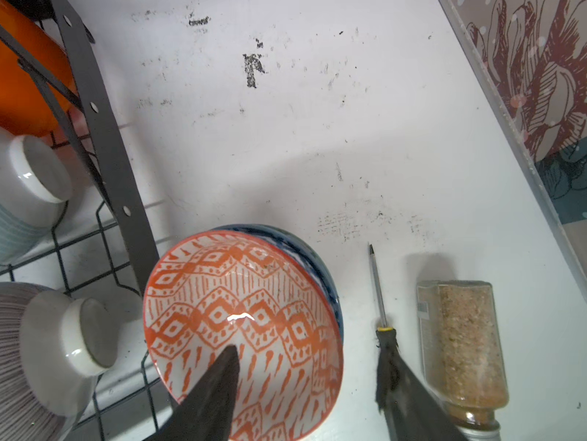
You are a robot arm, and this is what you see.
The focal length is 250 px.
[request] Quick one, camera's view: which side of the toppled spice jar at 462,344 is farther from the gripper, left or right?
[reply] right
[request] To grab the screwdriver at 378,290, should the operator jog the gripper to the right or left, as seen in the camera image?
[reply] right
